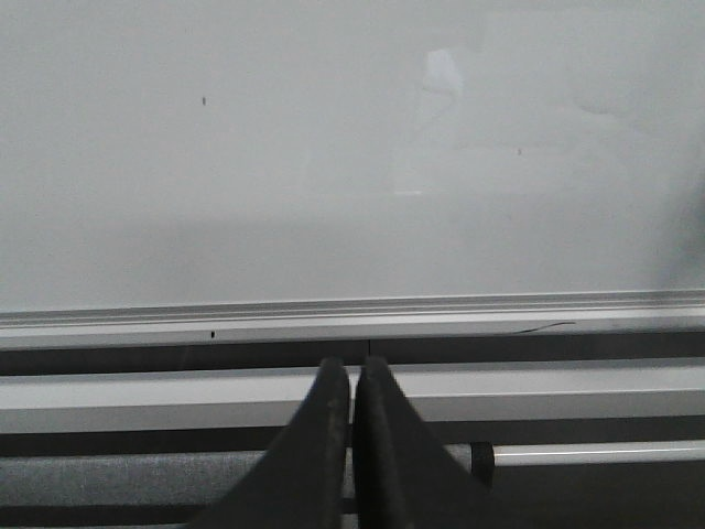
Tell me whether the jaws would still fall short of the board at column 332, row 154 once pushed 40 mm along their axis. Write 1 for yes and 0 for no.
1
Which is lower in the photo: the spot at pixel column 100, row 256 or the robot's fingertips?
the robot's fingertips
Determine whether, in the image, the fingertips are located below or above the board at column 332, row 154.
below
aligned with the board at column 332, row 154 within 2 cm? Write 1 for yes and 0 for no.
0
